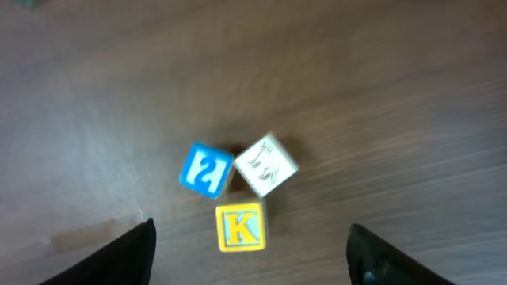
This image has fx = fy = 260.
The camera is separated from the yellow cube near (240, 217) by 162 mm.
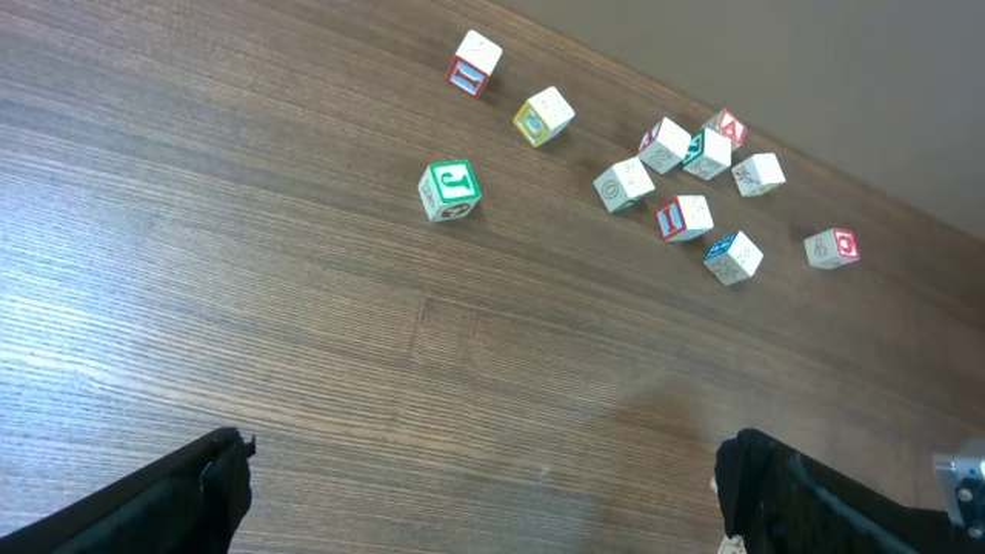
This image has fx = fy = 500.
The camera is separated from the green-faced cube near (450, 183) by 329 mm.
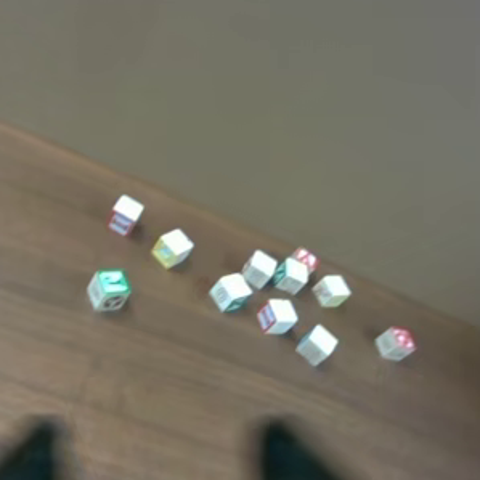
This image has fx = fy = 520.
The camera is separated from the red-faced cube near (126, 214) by 595 mm.
